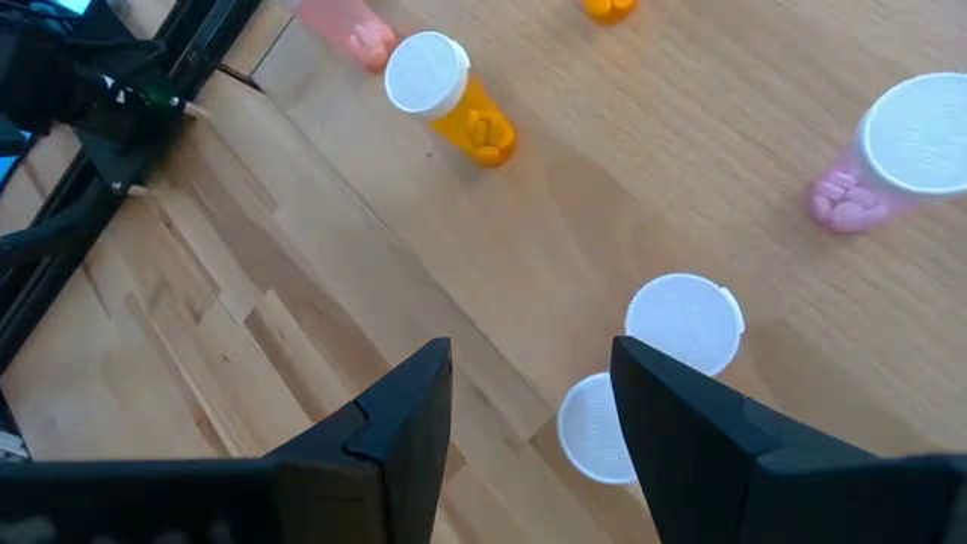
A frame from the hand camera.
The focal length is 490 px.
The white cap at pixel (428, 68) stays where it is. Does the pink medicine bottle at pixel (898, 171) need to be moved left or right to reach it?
left
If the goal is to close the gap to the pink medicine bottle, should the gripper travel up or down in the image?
up
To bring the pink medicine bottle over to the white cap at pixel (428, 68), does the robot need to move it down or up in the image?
up
